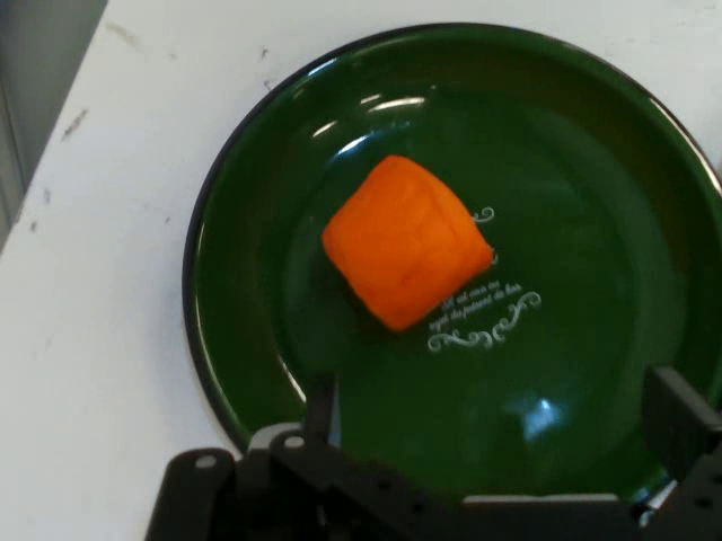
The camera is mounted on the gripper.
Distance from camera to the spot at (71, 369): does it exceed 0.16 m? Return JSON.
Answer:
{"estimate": true}
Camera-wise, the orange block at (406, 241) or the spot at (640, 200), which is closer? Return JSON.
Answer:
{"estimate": "orange block at (406, 241)"}
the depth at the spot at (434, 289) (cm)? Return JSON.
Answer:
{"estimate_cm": 25.5}
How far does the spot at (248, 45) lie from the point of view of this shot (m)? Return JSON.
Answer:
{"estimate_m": 0.351}
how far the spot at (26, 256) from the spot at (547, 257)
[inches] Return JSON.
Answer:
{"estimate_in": 9.5}
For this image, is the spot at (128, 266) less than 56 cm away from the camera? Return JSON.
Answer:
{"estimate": true}
